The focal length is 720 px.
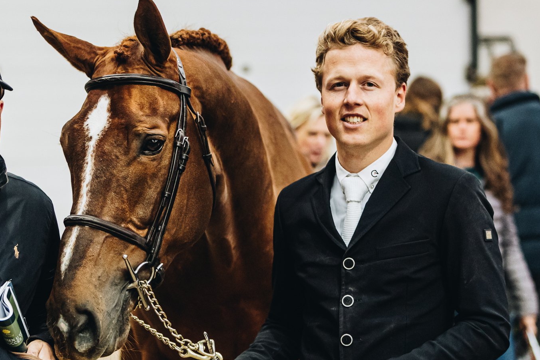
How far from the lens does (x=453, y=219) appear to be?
5.14 ft

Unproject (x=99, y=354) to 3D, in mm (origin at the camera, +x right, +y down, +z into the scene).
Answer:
(-392, 400, 1635)

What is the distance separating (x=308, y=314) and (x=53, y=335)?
0.59 meters

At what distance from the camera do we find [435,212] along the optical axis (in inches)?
62.4

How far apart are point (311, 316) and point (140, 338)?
108 centimetres

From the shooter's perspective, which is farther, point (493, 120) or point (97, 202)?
point (493, 120)

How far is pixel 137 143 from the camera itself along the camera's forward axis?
1778 mm

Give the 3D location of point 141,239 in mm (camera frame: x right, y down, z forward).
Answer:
(-314, 145, 1759)

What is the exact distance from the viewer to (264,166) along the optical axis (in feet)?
7.88

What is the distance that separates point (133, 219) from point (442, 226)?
0.73 m

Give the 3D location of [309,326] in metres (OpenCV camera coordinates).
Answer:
(0.09, 0.34, 1.67)

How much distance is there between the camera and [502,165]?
12.1 ft

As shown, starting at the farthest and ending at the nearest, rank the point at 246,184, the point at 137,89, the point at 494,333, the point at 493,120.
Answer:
the point at 493,120
the point at 246,184
the point at 137,89
the point at 494,333

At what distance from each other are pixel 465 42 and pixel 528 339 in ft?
17.8

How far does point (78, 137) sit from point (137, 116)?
6.1 inches

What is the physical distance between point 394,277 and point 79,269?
2.31ft

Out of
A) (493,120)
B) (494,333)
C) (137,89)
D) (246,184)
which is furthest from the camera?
(493,120)

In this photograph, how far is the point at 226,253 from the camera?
2.26 m

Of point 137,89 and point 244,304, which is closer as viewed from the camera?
point 137,89

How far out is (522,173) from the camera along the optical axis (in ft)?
14.5

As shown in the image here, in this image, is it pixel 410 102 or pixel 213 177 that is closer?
pixel 213 177

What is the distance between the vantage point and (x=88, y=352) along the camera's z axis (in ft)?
5.31

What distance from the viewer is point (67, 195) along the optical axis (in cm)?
705
